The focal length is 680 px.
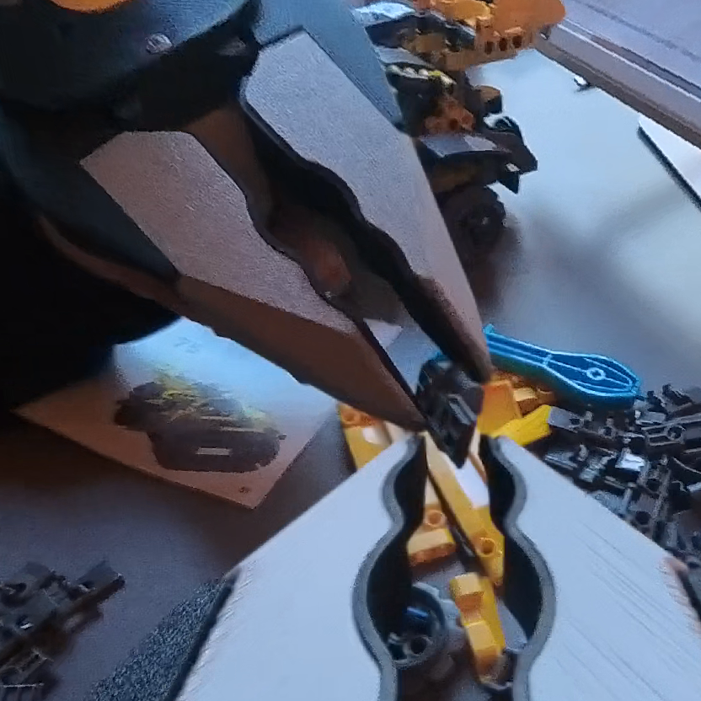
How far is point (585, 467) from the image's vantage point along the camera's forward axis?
0.806ft

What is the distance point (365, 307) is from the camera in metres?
0.348

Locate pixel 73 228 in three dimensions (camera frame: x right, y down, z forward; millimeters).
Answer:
(-60, -23, 178)

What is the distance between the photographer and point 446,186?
1.200 feet

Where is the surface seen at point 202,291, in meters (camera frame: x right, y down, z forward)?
(-0.031, -0.010, 0.166)

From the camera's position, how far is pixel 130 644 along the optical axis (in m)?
0.221

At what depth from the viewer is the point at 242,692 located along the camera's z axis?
2.90 inches

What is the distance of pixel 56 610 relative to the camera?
0.735ft

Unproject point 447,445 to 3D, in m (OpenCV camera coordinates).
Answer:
(0.022, 0.022, 0.146)

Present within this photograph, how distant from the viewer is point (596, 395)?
0.262 meters

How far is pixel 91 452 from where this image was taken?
0.996ft

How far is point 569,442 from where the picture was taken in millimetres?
257
